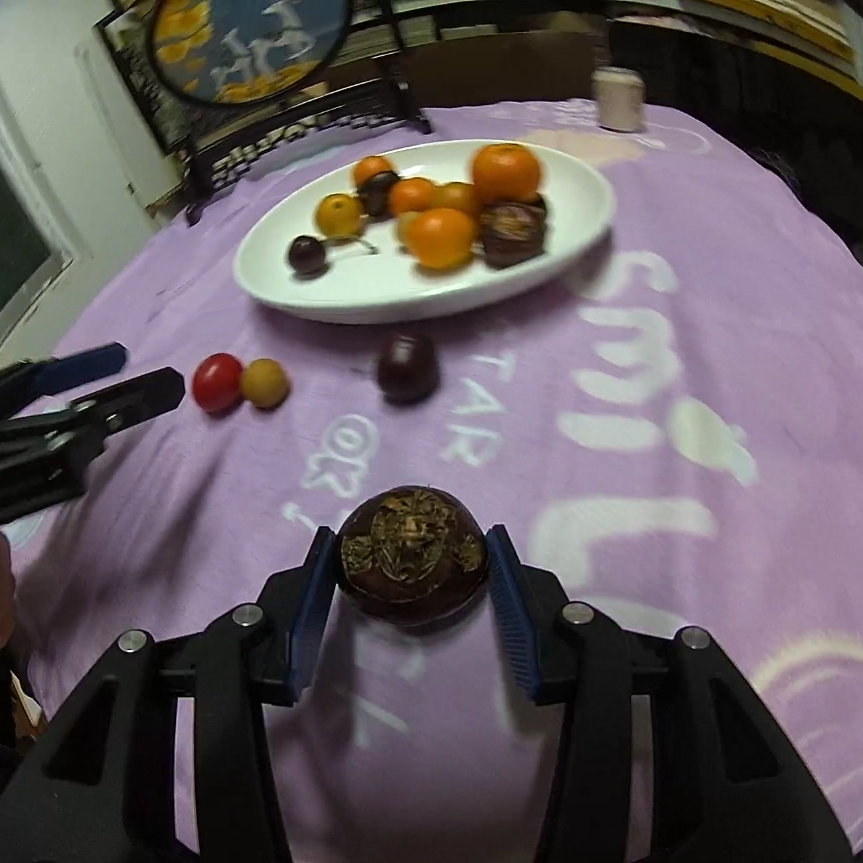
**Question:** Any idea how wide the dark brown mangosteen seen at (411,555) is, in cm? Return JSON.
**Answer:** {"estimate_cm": 4}

